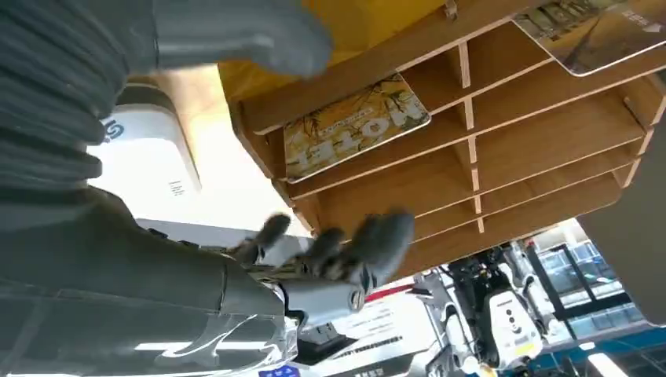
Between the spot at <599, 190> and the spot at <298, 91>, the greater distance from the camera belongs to the spot at <599, 190>.
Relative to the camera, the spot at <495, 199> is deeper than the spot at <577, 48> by 101 mm.
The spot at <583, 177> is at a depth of 210 mm.
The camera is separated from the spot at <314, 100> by 142 mm.
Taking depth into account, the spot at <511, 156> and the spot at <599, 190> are 74 mm apart.
